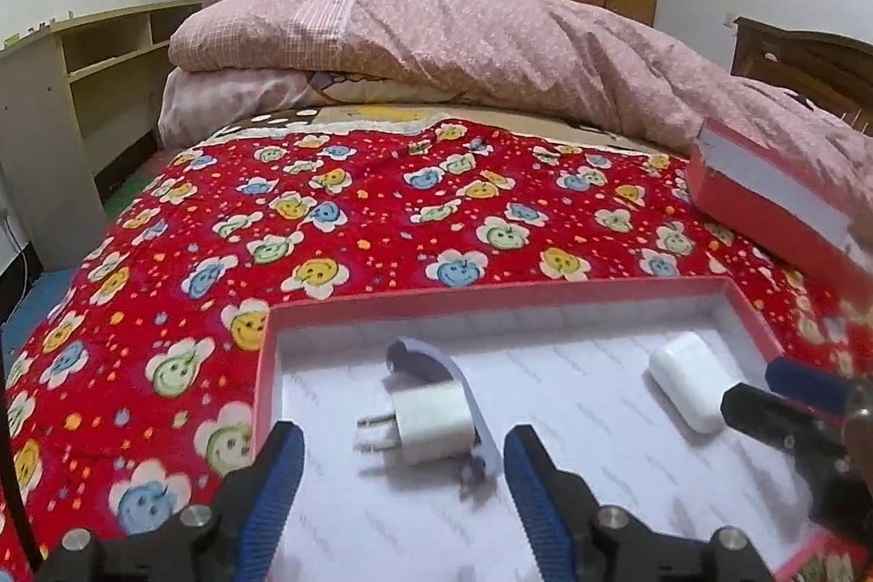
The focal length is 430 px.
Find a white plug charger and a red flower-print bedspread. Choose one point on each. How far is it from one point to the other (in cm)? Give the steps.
White plug charger: at (432, 416), depth ≈ 16.0 cm
Red flower-print bedspread: at (132, 388), depth ≈ 18.9 cm
Gap in the image plane ≈ 15.0 cm
Depth gap = 18.9 - 16.0 = 2.9 cm
Total distance = √(gap in the image plane² + depth gap²) = √(15.0² + 2.9²) = 15.3 cm
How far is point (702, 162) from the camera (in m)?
0.35
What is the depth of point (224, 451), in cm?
17.0
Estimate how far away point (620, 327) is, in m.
0.23
